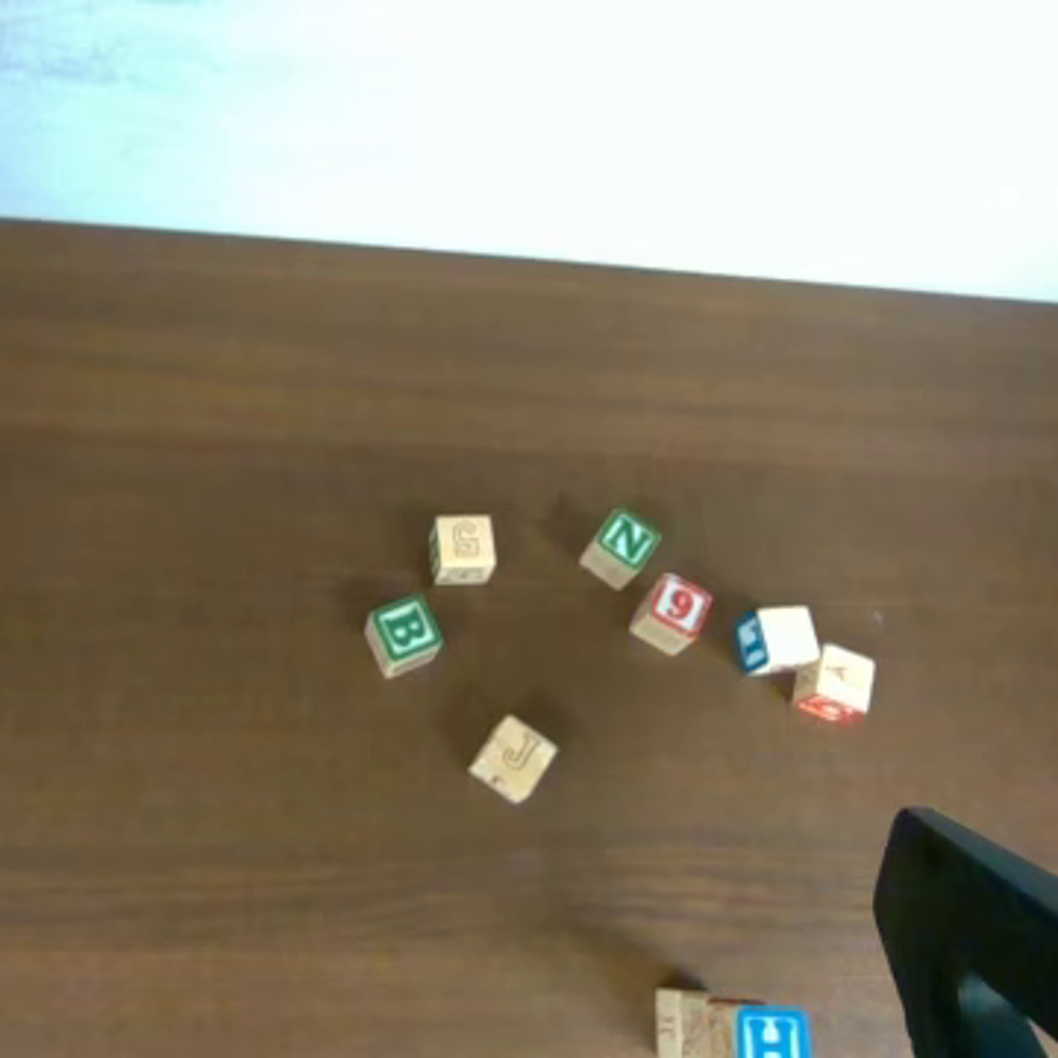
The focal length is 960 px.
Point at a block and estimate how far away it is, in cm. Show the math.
Pixel: (509, 756)
Edge pixels: (494, 788), (533, 730)
Span in the image = sqrt((533 - 494)^2 + (788 - 730)^2) = 70 px
Actual span ≈ 3.6 cm
Depth = focal length * actual span / span in the image = 960 * 3.6 / 70 = 49.4 cm
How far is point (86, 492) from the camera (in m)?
0.542
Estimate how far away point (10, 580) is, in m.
0.515
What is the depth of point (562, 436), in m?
0.603
